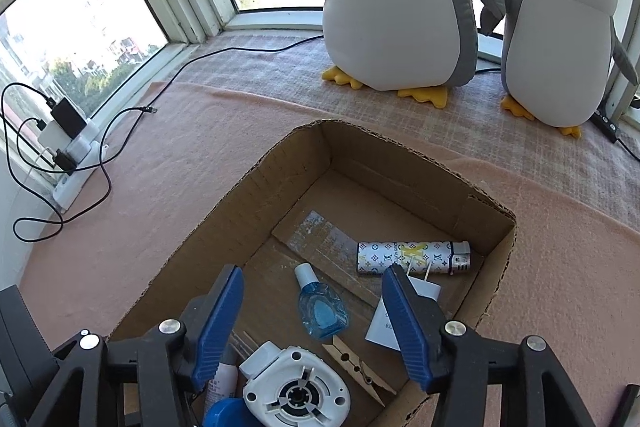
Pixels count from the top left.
What's the minimum gripper opening that fits around the small blue bottle? Measure in centimeters. Digits only.
Answer:
2.9
How much distance separates the camera from the patterned lighter? Measure in centimeters. Digits only.
Answer:
18.8
How much distance separates the camera from the wooden clothespin? Measure in centimeters. Digits only.
Answer:
16.8
